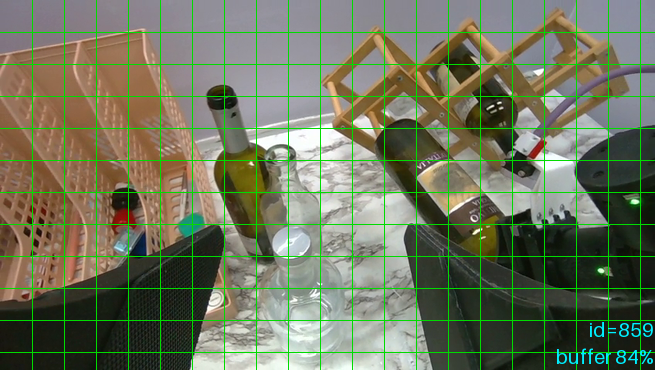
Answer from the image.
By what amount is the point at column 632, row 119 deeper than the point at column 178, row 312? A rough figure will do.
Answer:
586mm.
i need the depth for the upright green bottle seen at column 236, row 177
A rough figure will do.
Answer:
385mm.
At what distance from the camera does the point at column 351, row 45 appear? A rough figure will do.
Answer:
664mm.
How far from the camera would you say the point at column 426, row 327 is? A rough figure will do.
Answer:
124mm.
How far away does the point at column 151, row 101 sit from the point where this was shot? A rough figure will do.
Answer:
526mm.
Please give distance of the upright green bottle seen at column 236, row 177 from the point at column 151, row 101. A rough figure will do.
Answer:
258mm.
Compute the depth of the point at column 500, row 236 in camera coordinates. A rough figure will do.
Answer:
308mm.
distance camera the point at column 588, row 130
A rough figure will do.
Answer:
700mm.
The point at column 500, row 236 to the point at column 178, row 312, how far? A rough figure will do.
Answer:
290mm.
